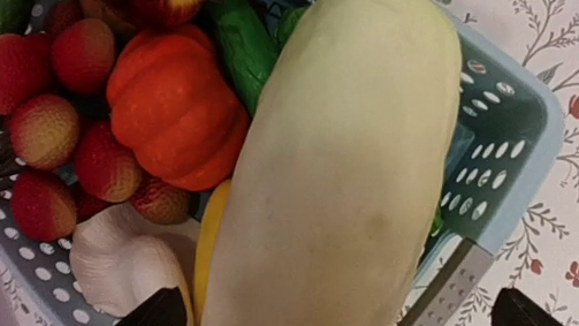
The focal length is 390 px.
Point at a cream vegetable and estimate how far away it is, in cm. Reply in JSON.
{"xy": [329, 214], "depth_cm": 10.1}
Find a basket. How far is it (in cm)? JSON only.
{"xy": [505, 145], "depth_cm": 16.1}
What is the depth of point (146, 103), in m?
0.143
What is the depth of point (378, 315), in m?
0.105
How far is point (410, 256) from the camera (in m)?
0.108
